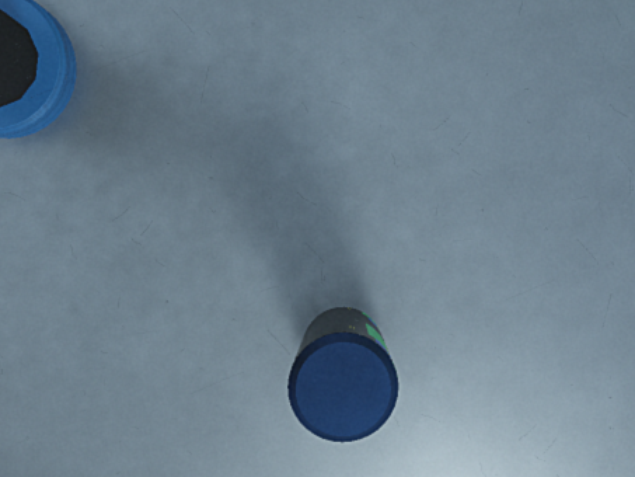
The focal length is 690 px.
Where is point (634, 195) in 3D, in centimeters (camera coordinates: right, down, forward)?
(21.4, -2.9, 44.7)

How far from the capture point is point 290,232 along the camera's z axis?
456 mm

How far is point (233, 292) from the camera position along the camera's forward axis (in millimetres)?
457

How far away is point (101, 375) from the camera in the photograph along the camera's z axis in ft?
1.509

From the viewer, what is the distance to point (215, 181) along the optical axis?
1.502 feet

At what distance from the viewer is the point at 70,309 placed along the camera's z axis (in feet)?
1.512

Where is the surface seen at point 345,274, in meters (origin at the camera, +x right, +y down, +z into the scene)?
(0.019, 0.024, 0.454)

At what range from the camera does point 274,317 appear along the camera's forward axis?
456mm

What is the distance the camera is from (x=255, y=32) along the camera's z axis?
45.7cm

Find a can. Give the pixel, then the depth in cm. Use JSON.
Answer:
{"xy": [342, 376], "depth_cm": 32.0}

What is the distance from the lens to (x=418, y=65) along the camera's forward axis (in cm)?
45.3
